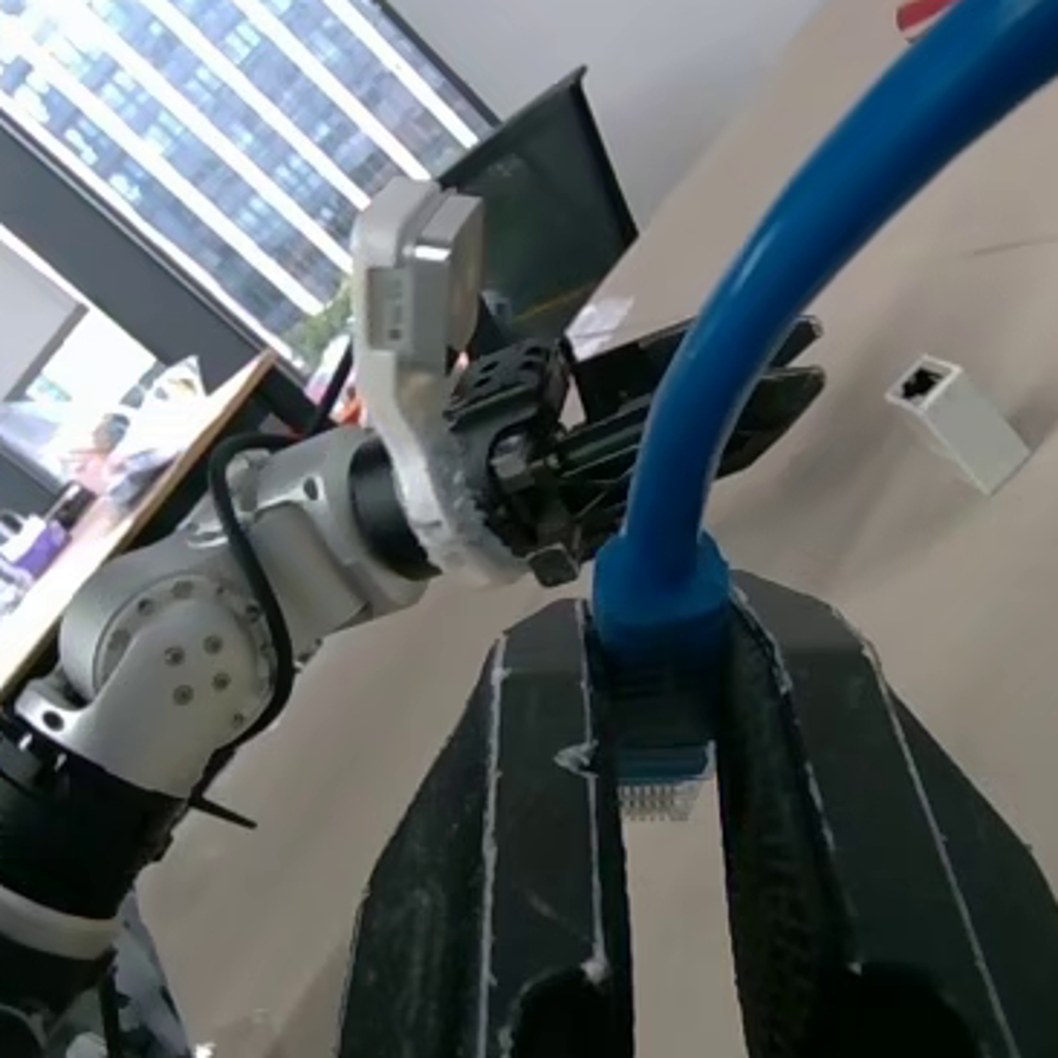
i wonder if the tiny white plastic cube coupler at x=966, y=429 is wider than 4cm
No.
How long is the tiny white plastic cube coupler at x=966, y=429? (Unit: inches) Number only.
1.5
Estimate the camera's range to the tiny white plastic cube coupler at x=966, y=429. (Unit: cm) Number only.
29.5
